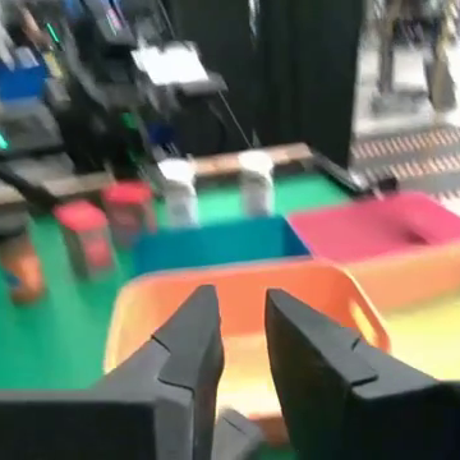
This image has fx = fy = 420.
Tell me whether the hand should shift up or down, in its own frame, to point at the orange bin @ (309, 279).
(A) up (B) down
(B)
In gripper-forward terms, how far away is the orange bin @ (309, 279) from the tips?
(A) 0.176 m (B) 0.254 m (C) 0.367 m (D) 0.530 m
(B)
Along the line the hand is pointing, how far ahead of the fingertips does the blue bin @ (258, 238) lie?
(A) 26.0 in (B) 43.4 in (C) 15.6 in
(C)
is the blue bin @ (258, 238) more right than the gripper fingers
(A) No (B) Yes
(B)
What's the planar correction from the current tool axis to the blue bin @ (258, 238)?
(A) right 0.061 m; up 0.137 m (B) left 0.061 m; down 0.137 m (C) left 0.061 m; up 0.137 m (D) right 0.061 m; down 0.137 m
(D)
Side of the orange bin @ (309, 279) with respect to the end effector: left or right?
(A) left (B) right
(B)
